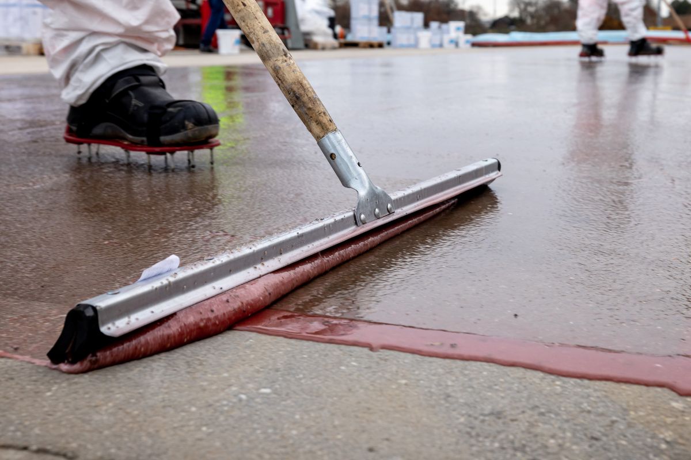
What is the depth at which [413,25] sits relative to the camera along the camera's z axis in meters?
21.5

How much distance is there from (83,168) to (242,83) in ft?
13.6

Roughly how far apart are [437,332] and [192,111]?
60.9 inches

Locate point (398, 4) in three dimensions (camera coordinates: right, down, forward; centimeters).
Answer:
(221, -948, 3375)

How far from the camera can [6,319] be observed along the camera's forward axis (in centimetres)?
146

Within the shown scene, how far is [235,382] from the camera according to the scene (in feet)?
4.00

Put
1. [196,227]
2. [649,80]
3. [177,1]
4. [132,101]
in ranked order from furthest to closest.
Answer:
[177,1] → [649,80] → [132,101] → [196,227]

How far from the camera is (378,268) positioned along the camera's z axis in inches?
70.4

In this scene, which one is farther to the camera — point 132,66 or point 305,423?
point 132,66

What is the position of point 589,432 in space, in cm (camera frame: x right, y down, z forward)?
(33, 27, 109)

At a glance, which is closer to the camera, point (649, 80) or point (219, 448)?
point (219, 448)

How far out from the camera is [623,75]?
8.12 meters

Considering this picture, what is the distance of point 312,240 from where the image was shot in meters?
1.69

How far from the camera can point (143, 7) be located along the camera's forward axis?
2.92 m

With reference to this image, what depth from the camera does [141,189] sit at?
2.54m

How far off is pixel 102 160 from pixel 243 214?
3.61ft

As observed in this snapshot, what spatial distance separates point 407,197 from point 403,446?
3.50 ft

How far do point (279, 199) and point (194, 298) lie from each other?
1070 millimetres

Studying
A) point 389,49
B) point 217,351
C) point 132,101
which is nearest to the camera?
point 217,351

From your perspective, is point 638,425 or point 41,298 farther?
point 41,298

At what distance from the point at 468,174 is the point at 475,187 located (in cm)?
7

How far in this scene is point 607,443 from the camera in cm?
106

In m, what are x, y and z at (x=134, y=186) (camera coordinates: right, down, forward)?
(-0.68, -0.14, 2.59)
